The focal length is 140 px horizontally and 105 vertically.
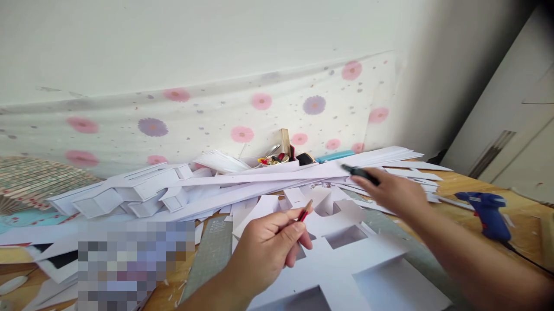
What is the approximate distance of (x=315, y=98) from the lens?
1.720 ft

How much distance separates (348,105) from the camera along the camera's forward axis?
21.99 inches

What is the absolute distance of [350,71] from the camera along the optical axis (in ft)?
1.595

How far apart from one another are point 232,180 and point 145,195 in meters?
0.222

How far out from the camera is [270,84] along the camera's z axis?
476 mm

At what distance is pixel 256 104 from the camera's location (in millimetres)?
502

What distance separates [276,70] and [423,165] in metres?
0.700

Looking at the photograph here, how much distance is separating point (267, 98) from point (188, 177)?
1.548 feet

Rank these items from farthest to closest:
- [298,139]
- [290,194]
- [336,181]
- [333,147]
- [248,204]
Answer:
1. [333,147]
2. [298,139]
3. [336,181]
4. [248,204]
5. [290,194]

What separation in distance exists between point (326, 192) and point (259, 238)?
0.251m

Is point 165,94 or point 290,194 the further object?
point 165,94

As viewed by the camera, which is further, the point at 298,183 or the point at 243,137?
the point at 243,137

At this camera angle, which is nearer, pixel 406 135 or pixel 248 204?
pixel 248 204

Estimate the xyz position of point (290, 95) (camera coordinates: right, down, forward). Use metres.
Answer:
(0.050, -0.294, 0.505)

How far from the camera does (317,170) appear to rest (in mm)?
512

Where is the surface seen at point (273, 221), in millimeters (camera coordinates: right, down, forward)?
(-4, 108, 163)

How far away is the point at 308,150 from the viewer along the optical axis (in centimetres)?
64.2

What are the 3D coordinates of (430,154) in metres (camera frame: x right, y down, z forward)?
(0.886, 0.002, 0.782)

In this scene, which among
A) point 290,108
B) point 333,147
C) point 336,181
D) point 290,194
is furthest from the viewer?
point 333,147

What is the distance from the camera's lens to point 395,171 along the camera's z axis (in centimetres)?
48.8

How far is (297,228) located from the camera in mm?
163

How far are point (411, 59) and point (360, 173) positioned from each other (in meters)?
0.650

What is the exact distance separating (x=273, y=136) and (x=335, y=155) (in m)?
0.312
